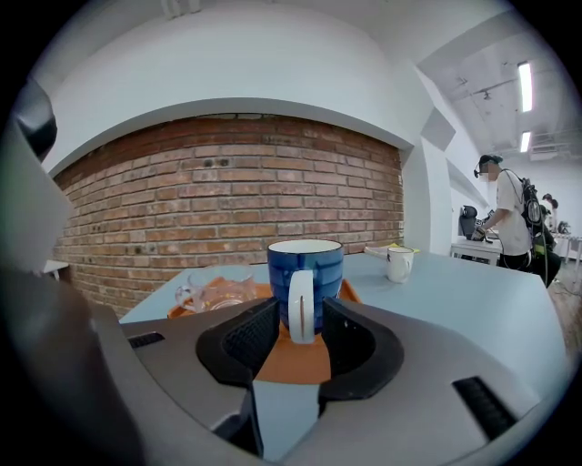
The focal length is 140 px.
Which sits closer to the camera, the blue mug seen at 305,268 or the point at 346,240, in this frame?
The blue mug seen at 305,268.
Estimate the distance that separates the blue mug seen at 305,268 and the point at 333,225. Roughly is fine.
57 cm.
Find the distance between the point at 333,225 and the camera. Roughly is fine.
64 cm.
